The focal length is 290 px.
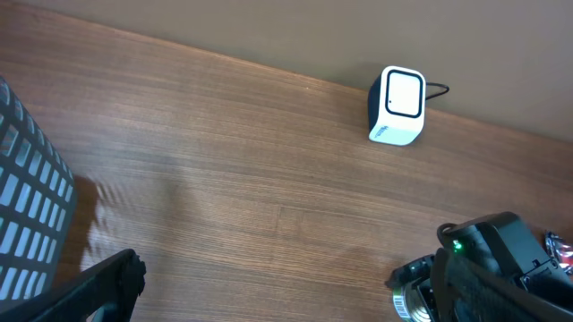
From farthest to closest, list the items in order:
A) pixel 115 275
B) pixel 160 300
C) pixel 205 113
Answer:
pixel 205 113 > pixel 160 300 > pixel 115 275

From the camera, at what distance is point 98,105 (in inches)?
18.59

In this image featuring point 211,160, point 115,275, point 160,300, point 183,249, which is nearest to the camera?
point 115,275

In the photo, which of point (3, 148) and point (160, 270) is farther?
point (160, 270)

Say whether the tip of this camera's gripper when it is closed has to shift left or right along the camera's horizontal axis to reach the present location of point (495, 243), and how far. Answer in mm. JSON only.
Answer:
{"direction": "right", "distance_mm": 191}

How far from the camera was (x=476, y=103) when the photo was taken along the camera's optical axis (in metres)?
0.618

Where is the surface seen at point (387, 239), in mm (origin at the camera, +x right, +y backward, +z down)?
(164, -477, 128)

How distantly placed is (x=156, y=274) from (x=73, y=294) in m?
0.365

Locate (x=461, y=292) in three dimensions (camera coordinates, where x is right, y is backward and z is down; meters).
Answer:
(0.047, -0.078, 0.036)

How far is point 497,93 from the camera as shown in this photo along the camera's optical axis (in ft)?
1.923

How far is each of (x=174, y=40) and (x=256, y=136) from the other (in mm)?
259

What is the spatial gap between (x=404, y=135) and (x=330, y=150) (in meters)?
0.137

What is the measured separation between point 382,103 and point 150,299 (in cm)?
46.5

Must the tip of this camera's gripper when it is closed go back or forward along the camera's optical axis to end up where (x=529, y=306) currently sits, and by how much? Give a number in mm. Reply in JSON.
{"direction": "back", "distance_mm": 36}

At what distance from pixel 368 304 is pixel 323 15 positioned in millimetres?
464

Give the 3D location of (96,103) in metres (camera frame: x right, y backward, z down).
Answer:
(-0.314, -0.472, -0.096)

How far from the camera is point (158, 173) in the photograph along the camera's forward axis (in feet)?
1.460

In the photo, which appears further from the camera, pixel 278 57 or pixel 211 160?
pixel 278 57

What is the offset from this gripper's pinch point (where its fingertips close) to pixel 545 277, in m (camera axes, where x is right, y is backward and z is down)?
(0.227, -0.156, 0.068)

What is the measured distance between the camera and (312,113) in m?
0.553

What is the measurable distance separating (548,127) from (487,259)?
586 mm

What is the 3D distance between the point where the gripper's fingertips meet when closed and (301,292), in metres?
0.356

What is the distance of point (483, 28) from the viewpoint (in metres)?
0.467

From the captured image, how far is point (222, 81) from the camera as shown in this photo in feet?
1.779

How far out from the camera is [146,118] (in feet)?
1.572

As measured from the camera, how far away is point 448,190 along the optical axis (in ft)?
1.786

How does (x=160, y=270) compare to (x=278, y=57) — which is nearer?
(x=160, y=270)
